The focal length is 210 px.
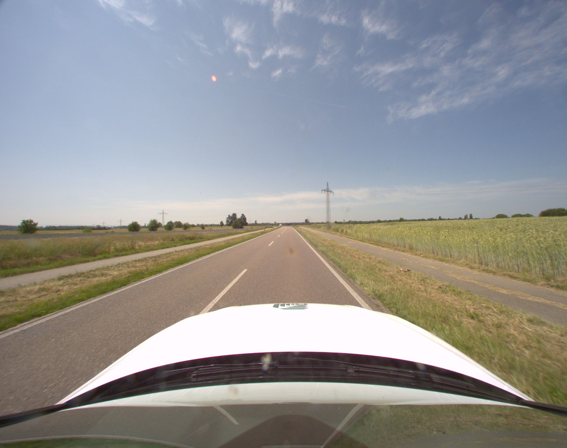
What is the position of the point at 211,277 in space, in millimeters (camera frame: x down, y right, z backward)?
(1602, -2248, -6295)

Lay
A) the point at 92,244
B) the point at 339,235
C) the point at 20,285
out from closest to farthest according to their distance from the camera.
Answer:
the point at 20,285, the point at 92,244, the point at 339,235

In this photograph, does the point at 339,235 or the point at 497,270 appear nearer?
the point at 497,270

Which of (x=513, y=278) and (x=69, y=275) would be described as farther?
(x=69, y=275)

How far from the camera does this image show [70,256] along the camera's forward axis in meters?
11.9

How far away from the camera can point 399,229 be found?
54.8 ft

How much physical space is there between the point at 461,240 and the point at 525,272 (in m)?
4.00

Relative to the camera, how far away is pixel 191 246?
19325 millimetres

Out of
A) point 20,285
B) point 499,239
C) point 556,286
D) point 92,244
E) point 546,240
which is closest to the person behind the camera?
point 556,286

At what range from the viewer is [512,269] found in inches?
307

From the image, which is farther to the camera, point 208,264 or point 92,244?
point 92,244

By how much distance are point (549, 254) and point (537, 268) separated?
0.56 m

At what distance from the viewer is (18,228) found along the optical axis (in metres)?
74.0

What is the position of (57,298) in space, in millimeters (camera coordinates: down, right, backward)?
(1680, -5176, -4767)

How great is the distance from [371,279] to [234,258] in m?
6.66

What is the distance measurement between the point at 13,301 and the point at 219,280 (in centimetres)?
516

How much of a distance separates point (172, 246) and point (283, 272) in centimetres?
1647

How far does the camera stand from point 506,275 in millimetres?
6979

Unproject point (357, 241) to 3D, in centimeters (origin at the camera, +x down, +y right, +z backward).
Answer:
(188, 702, -2128)

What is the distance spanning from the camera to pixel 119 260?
1183cm

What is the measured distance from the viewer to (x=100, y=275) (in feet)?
26.5

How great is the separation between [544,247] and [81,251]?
2178 centimetres

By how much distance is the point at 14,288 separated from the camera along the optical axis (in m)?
6.14
